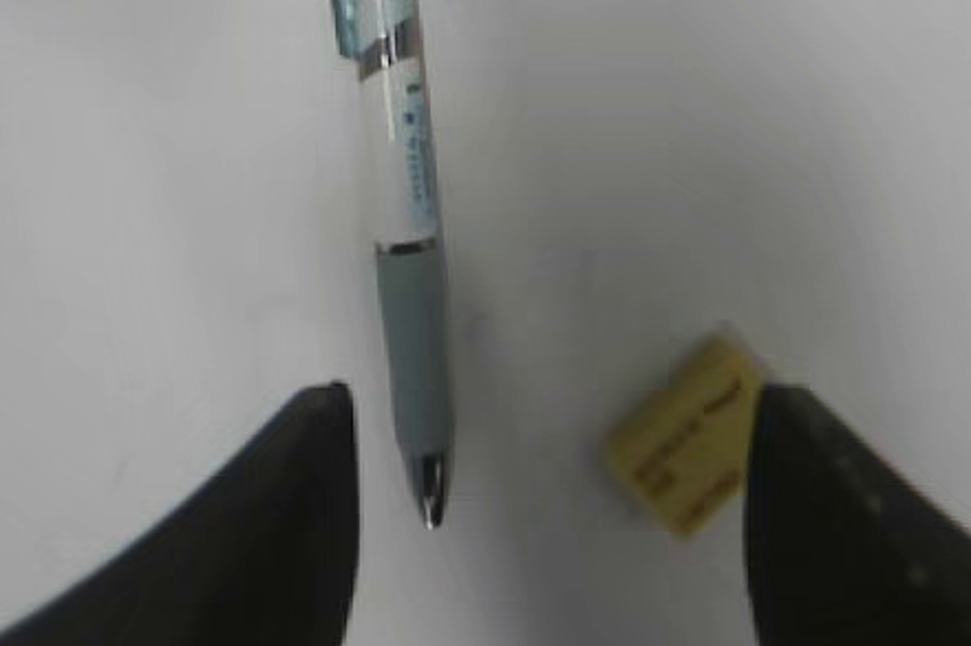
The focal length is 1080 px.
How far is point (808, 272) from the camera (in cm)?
21.4
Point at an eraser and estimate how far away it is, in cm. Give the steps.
Position in the image: (676, 455)
Endpoints: (637, 500), (765, 372)
Size in pixels = sqrt((765 - 637)^2 + (500 - 372)^2) = 181 px
Physical size ≈ 3.5 cm
Depth = focal length * physical size / size in pixels = 1080 * 3.5 / 181 = 20.9 cm
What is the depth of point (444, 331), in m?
0.21
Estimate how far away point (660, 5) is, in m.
0.21
